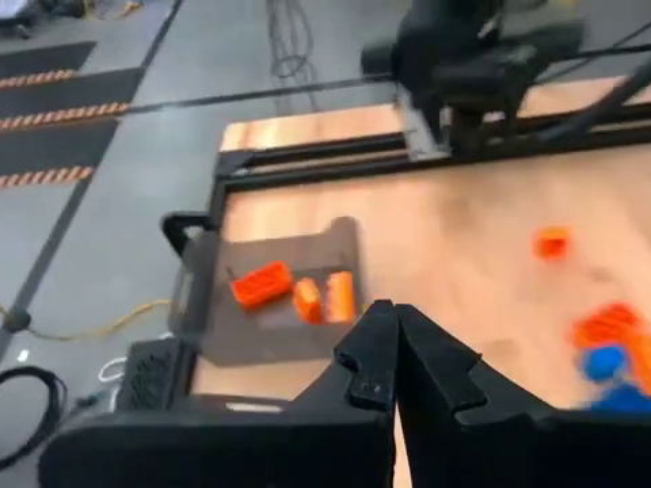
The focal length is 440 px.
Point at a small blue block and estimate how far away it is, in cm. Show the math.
Location: (604, 359)
Edge pixels: (601, 347), (607, 379)
Apparent size = √((607 − 601)² + (379 − 347)²) = 33 px
Physical size ≈ 3.0 cm
Depth = focal length × physical size ÷ apparent size = 440 × 3.0 ÷ 33 = 40.0 cm
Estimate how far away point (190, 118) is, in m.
2.379
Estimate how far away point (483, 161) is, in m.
0.652
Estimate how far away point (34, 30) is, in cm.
342.0
